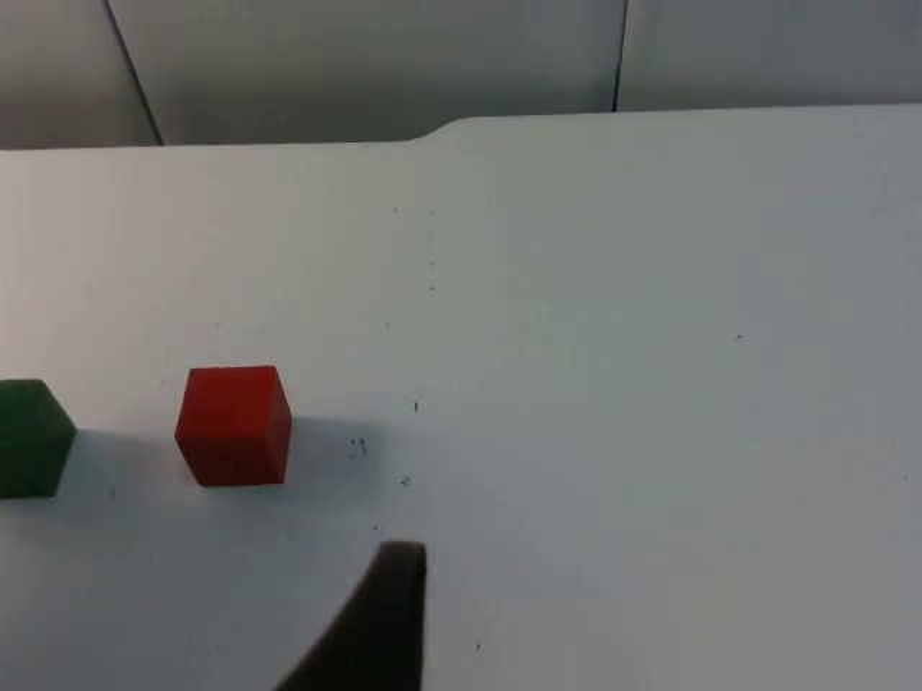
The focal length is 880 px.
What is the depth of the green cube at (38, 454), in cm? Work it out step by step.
Physical size ≈ 6.8 cm
Edge pixels: (38, 380), (38, 497)
Apparent size = 497 - 380 = 117 px
Depth = focal length · physical size / apparent size = 880 · 6.8 / 117 = 51.1 cm
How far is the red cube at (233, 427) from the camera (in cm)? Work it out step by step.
Physical size ≈ 6.9 cm
Edge pixels: (233, 367), (233, 485)
Apparent size = 485 - 367 = 118 px
Depth = focal length · physical size / apparent size = 880 · 6.9 / 118 = 51.5 cm
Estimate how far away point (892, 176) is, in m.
0.66
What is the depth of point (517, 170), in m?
0.68
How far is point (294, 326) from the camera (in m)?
0.59
